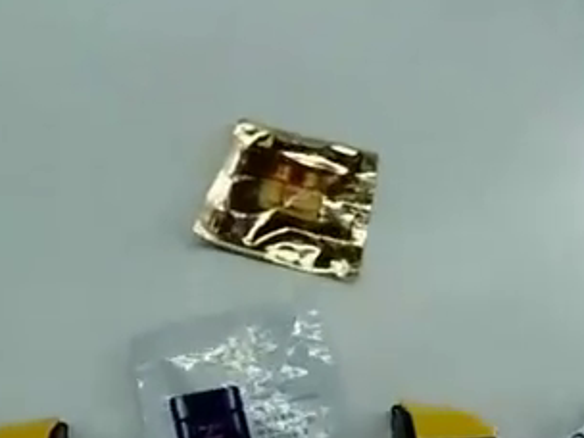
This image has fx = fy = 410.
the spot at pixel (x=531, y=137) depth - 19.8 cm
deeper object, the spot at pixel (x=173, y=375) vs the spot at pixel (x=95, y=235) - the spot at pixel (x=95, y=235)
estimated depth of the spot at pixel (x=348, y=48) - 21.6 cm
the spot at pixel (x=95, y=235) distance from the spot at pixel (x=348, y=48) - 16.6 cm
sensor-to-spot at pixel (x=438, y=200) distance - 16.8 cm
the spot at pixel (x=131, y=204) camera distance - 15.2 cm
